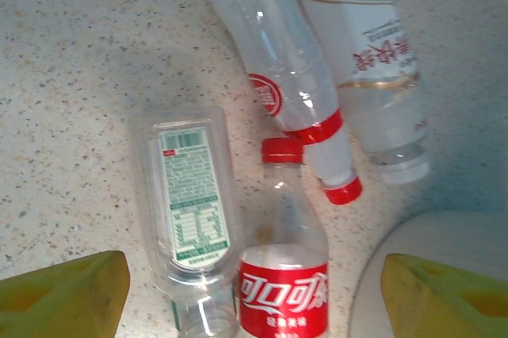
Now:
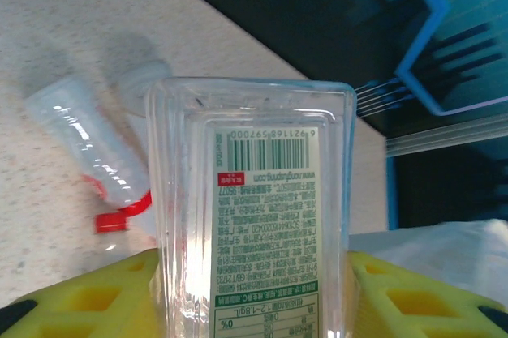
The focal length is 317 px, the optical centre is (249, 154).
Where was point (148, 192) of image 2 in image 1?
[333, 114]
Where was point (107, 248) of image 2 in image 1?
[271, 186]
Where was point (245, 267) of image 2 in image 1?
moved
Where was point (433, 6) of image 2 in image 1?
out of view
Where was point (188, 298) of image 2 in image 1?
moved
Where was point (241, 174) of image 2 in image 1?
moved
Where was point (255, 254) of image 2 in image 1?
moved
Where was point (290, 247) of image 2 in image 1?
moved
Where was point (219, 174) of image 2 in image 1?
moved
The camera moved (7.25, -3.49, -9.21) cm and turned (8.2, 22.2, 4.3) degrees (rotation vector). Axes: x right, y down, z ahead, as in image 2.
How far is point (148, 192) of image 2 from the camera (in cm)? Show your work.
In image 1: (333, 114)
Lens distortion: small
With the camera's turn undone = (333, 114) rotated by (-8.2, -22.2, -4.3) degrees = (206, 159)
Parallax in x = 206 - 148 = 58 px
Pixels from centre = 206 - 249 = -43 px
Depth = (focal length * move right - pixels from centre * move ahead) / parallax = (317 * 7.25 - (-43) * (-9.21)) / 58 = (2298.25 - 396.03) / 58 = 1902.22 / 58 = 32.8 cm
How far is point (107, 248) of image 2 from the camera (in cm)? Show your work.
In image 1: (271, 186)
Lens distortion: small
With the camera's turn undone = (271, 186) rotated by (-8.2, -22.2, -4.3) degrees = (148, 239)
Parallax in x = 148 - 107 = 41 px
Pixels from centre = 148 - 249 = -101 px
Depth = (focal length * move right - pixels from centre * move ahead) / parallax = (317 * 7.25 - (-101) * (-9.21)) / 41 = (2298.25 - 930.21) / 41 = 1368.04 / 41 = 33.4 cm
